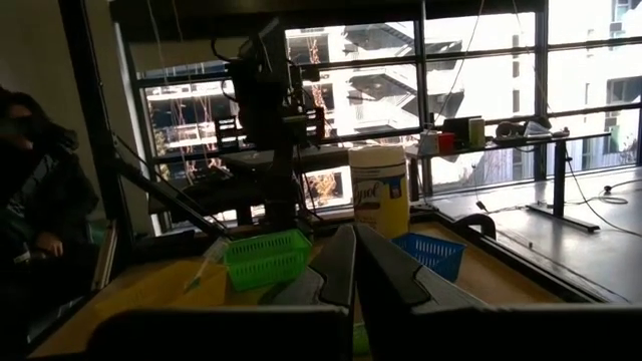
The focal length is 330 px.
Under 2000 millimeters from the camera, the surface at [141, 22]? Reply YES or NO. NO.
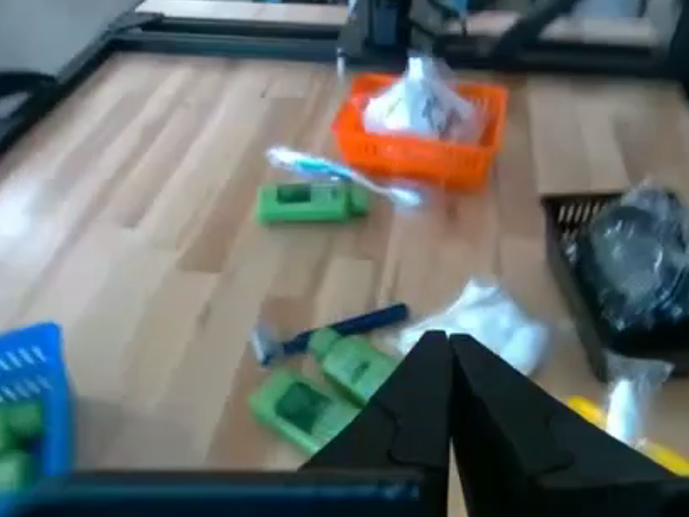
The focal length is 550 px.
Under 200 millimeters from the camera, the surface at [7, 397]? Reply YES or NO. NO.
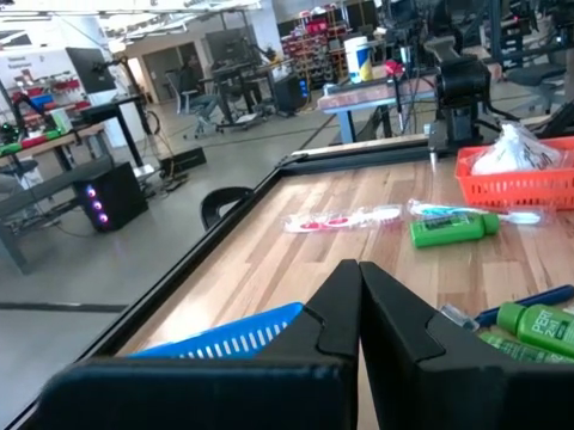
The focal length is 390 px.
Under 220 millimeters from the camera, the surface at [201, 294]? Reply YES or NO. NO.
